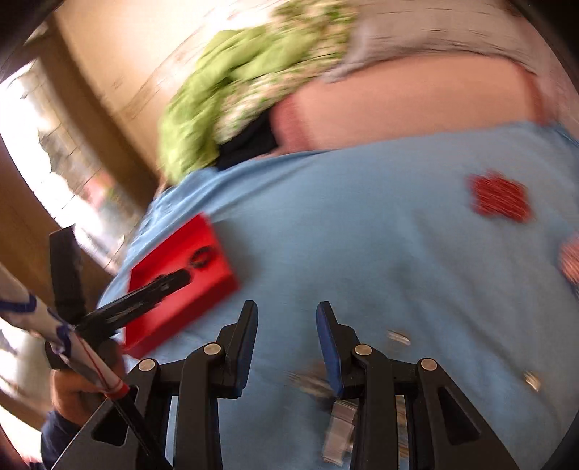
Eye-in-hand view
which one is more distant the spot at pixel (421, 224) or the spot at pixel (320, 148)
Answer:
spot at pixel (320, 148)
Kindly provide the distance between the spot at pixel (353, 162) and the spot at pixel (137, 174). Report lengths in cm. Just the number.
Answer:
112.8
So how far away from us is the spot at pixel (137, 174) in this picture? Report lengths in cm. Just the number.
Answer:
96.9
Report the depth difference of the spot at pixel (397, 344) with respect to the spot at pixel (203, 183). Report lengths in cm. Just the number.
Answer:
-47.4
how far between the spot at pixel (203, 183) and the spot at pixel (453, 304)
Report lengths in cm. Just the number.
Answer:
68.6
